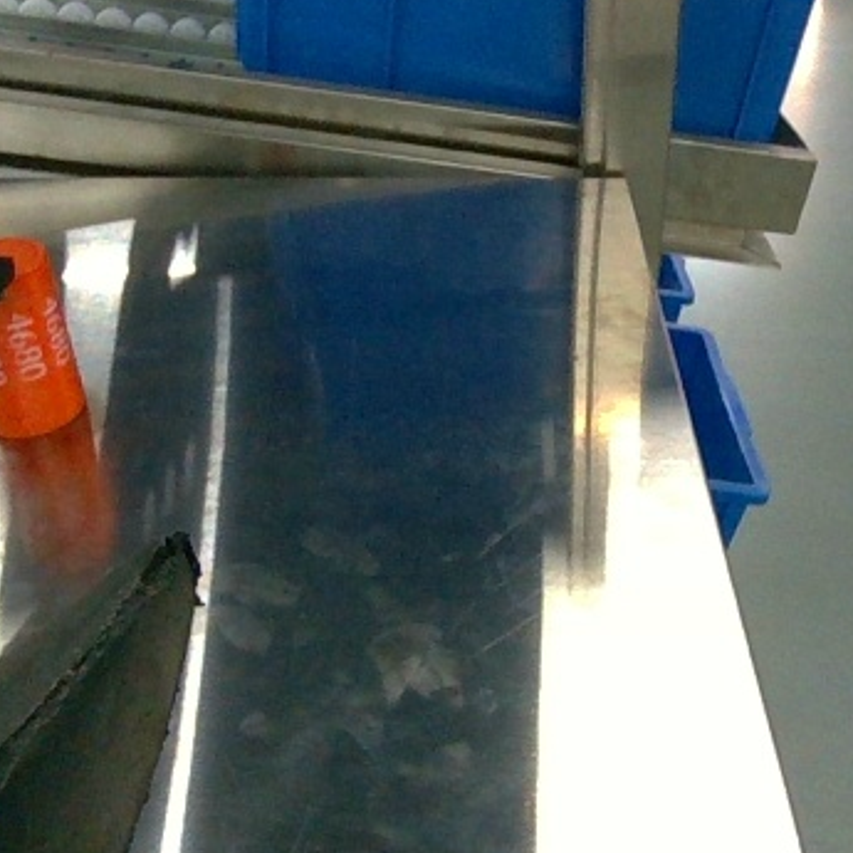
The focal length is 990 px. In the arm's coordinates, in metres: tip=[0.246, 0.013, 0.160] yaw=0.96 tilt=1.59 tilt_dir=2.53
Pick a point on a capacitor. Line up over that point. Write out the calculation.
Capacitor: at (21, 369)
Going straight down, the gripper lands: below the picture
Gap right in the picture ≈ -0.230 m
Gap up in the picture ≈ 0.299 m
Picture right, in the arm's axes = (cos(yaw), sin(yaw)) = (cos(0.96), sin(0.96)) = (0.574, 0.819)
Picture up, in the arm's axes = (-sin(yaw), cos(yaw)) = (-0.819, 0.574)
Move = gap right * picture right + gap up * picture up = -0.230 * (0.574, 0.819) + 0.299 * (-0.819, 0.574) = (-0.377, -0.017) m
New position = tip + move = (0.246, 0.013) + (-0.377, -0.017) = (-0.131, -0.004) m
Length of the move = sqrt((-0.377)^2 + (-0.017)^2) = 0.377 m
Already lined up (within 0.02 m)? 0.377 >= 0.02, so no
